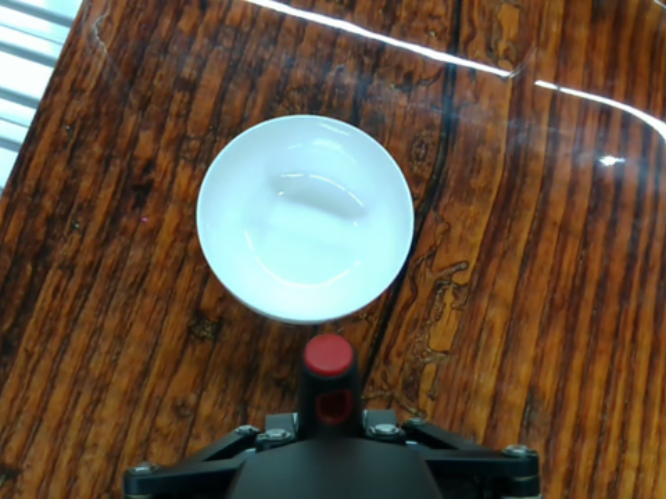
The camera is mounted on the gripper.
The spot at [608, 477] or the spot at [469, 74], which one's closer?
The spot at [608, 477]
What's the as-the-crow-flies distance from the spot at [469, 74] to the spot at [484, 261], in centimeters?
~17.4 cm
i need the depth for the spot at [307, 22]
[centimeters]
~56.7 cm
Measure how far the spot at [434, 108] and the spot at [537, 398] are from each other. [centimeters]
~26.2 cm
Let me know whether the spot at [484, 261] is farther from the camera than 100 cm.
No
Distance of the spot at [537, 398] from the lens, in centimeters?
~50.3 cm
Could you estimate how far the spot at [264, 251] is from the camera, in centimeters?
~49.9 cm
Does the spot at [434, 108] sit beyond the 100 cm mark from the camera?
No
